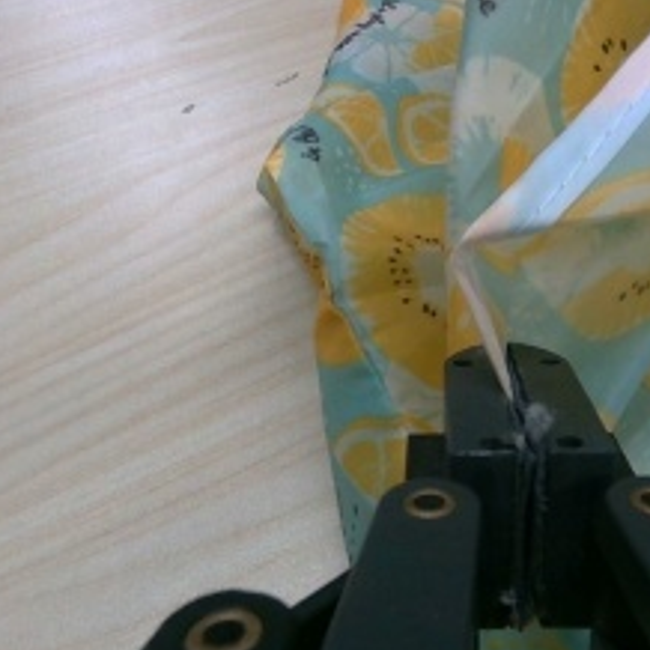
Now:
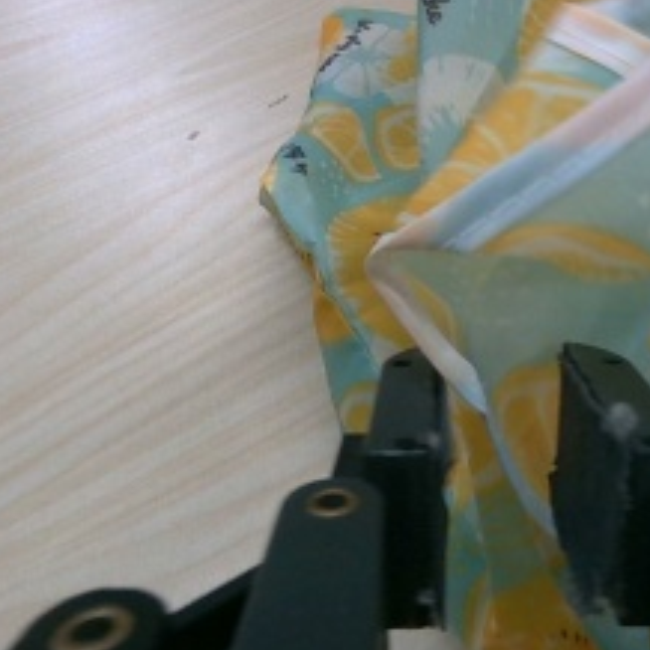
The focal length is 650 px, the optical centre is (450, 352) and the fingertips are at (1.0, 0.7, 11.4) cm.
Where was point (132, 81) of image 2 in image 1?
[124, 43]
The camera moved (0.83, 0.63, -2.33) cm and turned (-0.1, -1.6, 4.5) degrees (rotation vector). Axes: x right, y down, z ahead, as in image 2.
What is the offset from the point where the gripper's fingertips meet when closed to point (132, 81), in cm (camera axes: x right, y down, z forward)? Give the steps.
In image 1: (124, 43)
Lens distortion: small
Corrected for the turn = (124, 43) rotated by (0.1, 1.6, -4.5) degrees = (123, 71)
Disparity in y = 71 − 81 = -10 px
Pixels from centre = 71 − 352 = -281 px
Depth = (focal length × move down − pixels from centre × move ahead) ÷ disparity = (650 × 0.63 − (-281) × (-2.33)) ÷ (-10) = (409.5 − 654.73) ÷ (-10) = -245.23 ÷ (-10) = 24.5 cm
Right of the camera = (x − centre x) × depth ÷ focal length = (132 − 450) × 24.5 ÷ 650 = -12.0 cm
Down from the camera = (y − centre y) × depth ÷ focal length = (81 − 352) × 24.5 ÷ 650 = -10.2 cm
Offset = (right, down, depth) − fingertips = (-12.0, -10.2, 24.5) − (1.0, 0.7, 11.4) = (-13.0, -10.9, 13.1) cm
Would closing now pinch that exact spot? no
